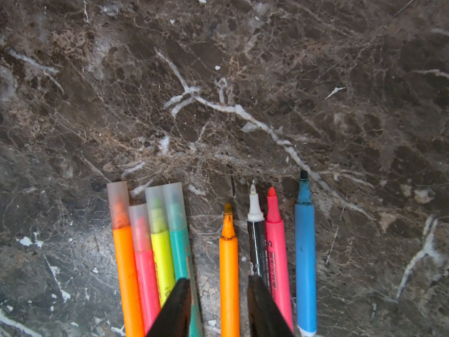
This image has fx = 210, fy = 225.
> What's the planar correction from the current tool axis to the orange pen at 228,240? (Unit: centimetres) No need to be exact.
right 1, down 3
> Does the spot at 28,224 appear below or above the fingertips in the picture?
above
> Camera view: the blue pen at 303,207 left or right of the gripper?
right
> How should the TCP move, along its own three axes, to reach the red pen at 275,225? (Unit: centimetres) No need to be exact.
right 4, down 2, forward 7
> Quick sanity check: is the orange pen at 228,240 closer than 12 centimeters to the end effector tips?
yes
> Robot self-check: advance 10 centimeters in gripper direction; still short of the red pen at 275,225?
no
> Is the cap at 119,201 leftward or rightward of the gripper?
left
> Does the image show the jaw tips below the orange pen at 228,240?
yes
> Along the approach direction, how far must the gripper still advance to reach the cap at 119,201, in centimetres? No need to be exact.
8
